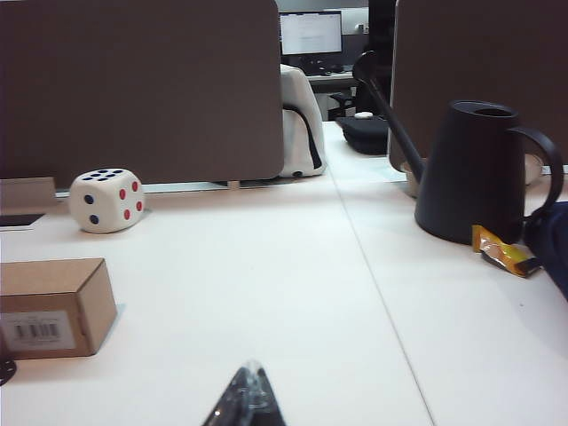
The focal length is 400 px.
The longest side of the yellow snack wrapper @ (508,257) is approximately 8 cm.
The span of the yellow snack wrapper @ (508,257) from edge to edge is 3 cm.
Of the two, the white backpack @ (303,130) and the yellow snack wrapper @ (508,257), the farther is the white backpack.
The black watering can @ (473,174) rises 21 cm from the work surface.
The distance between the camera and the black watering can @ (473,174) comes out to 51 cm.
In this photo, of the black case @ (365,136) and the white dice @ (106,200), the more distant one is the black case.
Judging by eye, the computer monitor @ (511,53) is 66 cm from the camera.
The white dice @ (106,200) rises 8 cm from the work surface.
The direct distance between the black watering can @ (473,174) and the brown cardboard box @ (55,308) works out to 48 cm.
